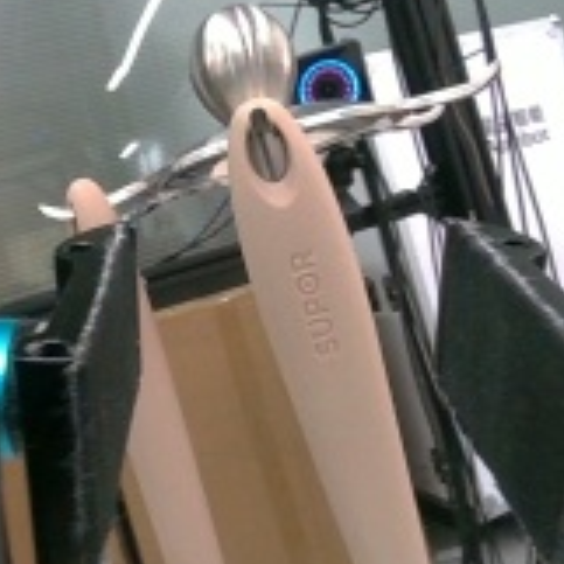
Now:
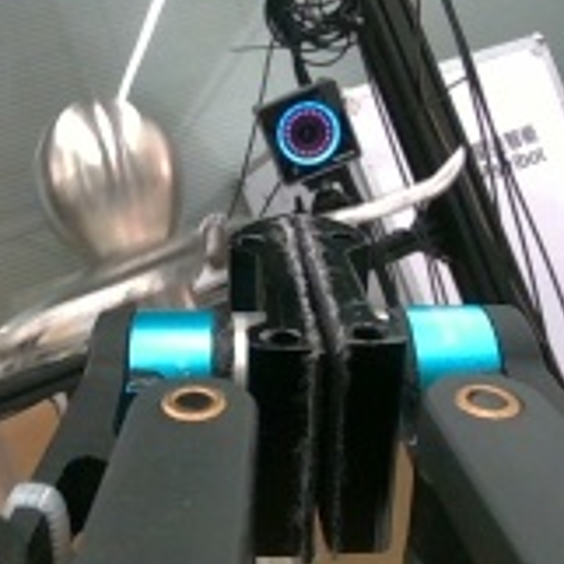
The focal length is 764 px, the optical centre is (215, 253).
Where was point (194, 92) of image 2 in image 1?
hidden
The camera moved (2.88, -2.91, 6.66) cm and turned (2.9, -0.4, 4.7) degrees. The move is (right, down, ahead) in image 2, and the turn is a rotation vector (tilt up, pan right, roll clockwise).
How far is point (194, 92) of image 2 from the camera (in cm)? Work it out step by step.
In image 1: hidden, so can't triangulate
Estimated depth ≈ 297.0 cm
